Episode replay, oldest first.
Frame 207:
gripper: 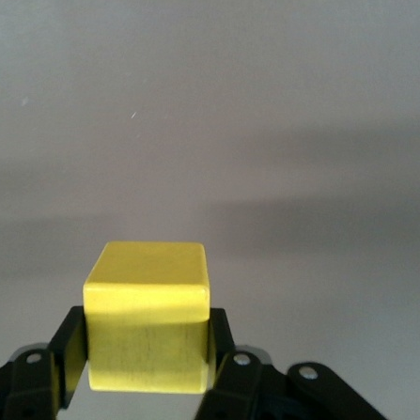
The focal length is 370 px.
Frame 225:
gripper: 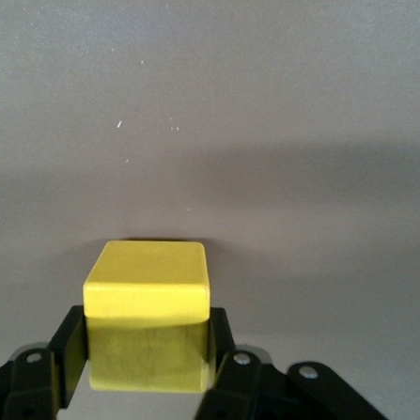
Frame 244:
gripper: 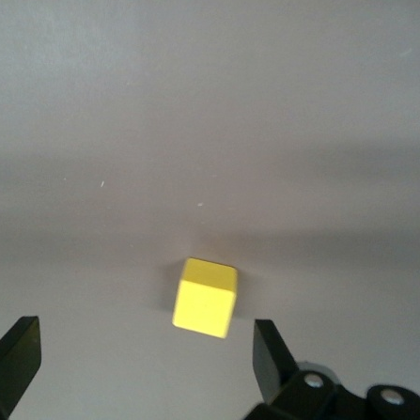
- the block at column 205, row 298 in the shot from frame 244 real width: 51 millimetres.
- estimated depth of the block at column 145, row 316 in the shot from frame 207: 140 millimetres.
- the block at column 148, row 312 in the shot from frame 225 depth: 141 millimetres.
